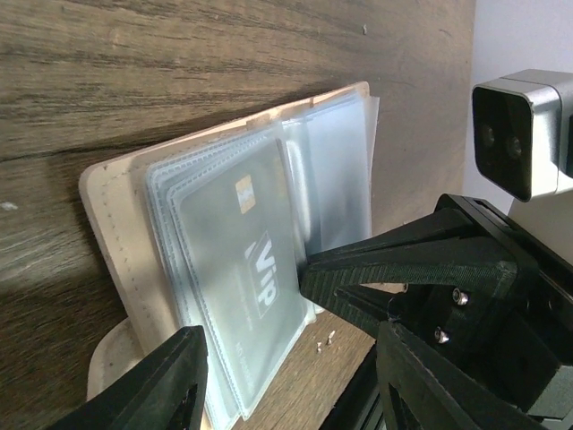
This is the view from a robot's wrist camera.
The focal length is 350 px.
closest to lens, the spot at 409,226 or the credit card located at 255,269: the credit card located at 255,269
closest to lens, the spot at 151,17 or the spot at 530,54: the spot at 151,17
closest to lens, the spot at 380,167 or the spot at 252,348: the spot at 252,348
